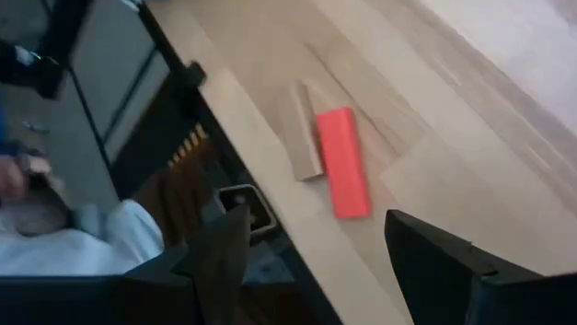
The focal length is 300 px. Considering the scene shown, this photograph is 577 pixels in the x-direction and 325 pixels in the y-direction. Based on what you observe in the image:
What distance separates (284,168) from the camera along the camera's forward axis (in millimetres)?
253

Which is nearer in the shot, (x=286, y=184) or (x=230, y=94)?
(x=286, y=184)

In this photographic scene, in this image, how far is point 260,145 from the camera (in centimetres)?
26.8

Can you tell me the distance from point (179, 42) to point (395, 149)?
0.876 feet

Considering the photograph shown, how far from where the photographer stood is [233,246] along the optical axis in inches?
3.14

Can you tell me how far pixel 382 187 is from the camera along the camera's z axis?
206 mm

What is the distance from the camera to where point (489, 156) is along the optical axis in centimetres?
17.0

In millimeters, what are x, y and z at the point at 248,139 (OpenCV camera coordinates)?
(-37, -21, 276)

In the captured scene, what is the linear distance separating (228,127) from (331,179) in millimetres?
126

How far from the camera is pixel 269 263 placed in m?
0.264

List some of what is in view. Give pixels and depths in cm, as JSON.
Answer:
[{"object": "red block", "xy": [342, 162], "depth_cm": 21.0}]

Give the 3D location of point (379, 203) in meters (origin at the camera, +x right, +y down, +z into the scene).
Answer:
(0.063, 0.029, 0.207)

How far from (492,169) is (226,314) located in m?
0.165

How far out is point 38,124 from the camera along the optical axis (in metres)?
2.812

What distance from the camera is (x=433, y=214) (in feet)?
0.613

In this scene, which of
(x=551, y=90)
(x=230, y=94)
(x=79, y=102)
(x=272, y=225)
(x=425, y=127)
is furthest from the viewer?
(x=79, y=102)

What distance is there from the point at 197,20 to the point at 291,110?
0.542ft

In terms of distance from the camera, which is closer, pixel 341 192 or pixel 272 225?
pixel 341 192
